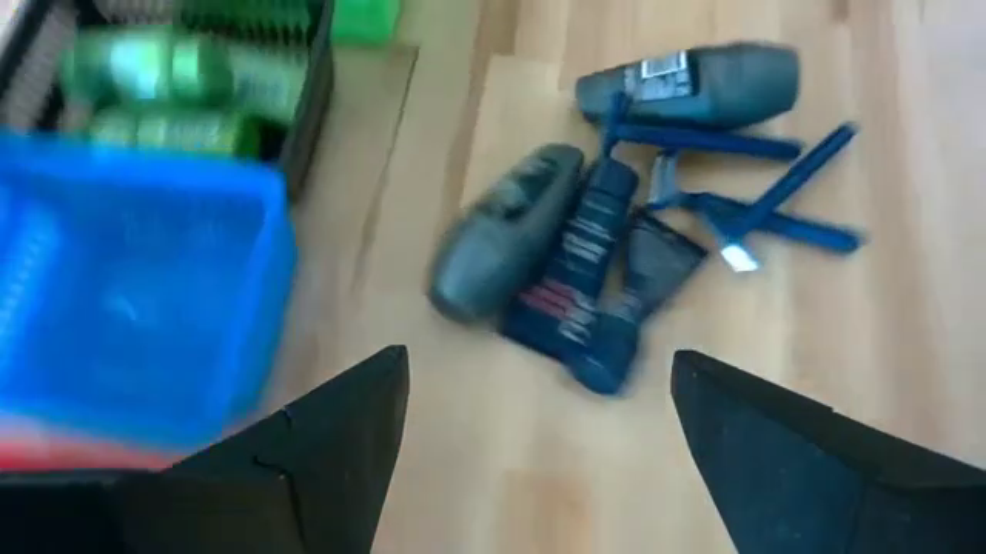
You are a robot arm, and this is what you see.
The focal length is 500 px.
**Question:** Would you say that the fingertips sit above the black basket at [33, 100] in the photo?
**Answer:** no

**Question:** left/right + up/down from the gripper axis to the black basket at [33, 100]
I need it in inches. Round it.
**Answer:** 10 left, 2 up

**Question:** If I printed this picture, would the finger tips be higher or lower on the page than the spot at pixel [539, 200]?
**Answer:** lower

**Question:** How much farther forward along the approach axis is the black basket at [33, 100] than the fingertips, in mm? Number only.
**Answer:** 175

